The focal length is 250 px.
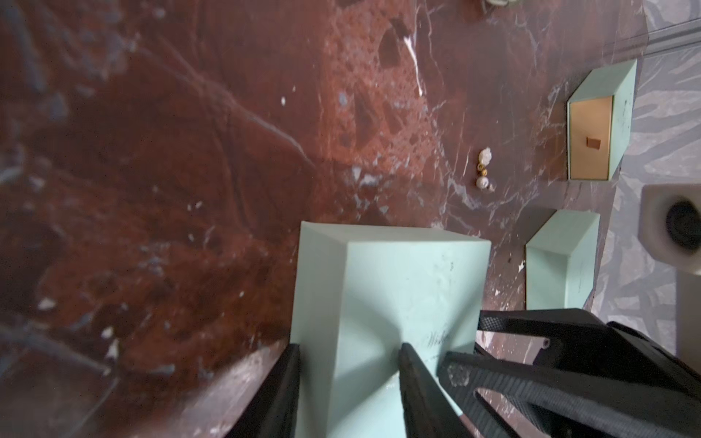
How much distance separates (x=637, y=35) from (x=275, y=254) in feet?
2.162

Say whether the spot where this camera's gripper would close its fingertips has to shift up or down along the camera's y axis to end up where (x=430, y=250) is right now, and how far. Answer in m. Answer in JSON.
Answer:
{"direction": "up", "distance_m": 0.038}

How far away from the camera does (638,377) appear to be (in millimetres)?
107

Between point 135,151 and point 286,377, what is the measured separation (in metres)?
0.077

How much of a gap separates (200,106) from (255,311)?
2.80 inches

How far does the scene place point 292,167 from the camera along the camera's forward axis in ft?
0.322

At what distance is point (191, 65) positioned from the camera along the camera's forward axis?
0.075m

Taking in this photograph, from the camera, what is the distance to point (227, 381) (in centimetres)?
9.4

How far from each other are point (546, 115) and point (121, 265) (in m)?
0.322

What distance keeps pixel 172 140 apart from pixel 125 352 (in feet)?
0.206

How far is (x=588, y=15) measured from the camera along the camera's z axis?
26.3 cm

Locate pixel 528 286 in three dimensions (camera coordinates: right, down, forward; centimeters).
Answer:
(19.2, 6.8, 26.3)

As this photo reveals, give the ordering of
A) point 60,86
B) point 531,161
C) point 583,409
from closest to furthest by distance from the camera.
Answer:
1. point 60,86
2. point 583,409
3. point 531,161

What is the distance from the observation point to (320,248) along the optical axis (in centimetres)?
8.7

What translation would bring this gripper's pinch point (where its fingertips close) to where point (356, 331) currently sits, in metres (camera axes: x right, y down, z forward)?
(0.002, -0.016, -0.015)

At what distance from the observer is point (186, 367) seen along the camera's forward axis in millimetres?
86

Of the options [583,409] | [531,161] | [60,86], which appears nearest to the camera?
[60,86]

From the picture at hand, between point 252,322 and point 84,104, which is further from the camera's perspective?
point 252,322

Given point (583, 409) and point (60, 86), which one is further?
point (583, 409)

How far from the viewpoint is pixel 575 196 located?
1.078 ft

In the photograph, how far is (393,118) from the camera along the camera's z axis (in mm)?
125

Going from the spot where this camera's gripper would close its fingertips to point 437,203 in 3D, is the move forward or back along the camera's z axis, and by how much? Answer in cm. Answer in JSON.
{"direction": "forward", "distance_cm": 6.0}

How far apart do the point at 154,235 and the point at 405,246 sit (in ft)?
0.269

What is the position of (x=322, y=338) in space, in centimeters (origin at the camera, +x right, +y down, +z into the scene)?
(-0.9, 3.8, 8.3)

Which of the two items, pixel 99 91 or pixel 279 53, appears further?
pixel 279 53

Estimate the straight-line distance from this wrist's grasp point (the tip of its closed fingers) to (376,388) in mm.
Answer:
14

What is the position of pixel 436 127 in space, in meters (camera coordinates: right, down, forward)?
(0.052, -0.050, 0.145)
